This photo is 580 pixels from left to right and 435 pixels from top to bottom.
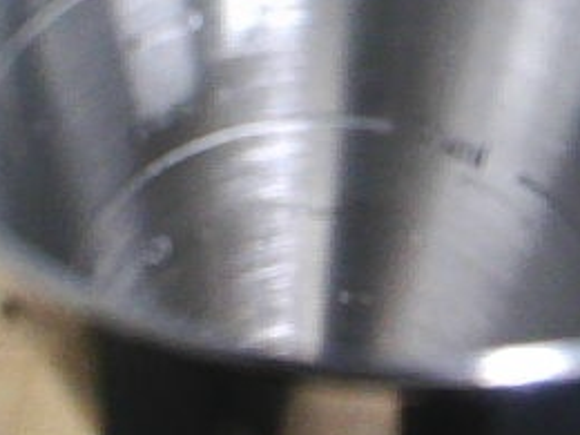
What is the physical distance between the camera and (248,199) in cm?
12.0

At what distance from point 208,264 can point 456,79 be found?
3.4cm

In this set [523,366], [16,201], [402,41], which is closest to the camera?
[523,366]

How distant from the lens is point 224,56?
0.110m

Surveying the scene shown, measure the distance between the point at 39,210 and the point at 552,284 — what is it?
53 millimetres

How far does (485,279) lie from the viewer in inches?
4.71

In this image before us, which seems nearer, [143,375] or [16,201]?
[143,375]

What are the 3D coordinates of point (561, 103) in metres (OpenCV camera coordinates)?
(0.027, -0.011, 0.107)

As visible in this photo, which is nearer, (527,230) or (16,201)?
(16,201)

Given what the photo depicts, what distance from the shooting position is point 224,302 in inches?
4.86

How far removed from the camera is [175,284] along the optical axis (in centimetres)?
11.9

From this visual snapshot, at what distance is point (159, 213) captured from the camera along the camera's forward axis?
11.5 centimetres

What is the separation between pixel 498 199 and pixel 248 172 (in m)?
0.027

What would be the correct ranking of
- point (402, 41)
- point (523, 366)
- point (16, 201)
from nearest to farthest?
1. point (523, 366)
2. point (16, 201)
3. point (402, 41)

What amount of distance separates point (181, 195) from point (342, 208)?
1.8 centimetres

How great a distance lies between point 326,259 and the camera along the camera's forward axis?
125 millimetres

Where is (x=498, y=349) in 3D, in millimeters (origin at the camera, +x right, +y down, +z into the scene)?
(23, 14, 121)

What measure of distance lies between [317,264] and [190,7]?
1.37 inches

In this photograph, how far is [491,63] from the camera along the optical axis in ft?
0.360

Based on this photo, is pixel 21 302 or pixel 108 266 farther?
pixel 108 266

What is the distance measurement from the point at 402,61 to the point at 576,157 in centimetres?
2.0

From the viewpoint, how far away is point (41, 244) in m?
0.097

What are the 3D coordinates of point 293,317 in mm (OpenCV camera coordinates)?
(0, 11, 127)
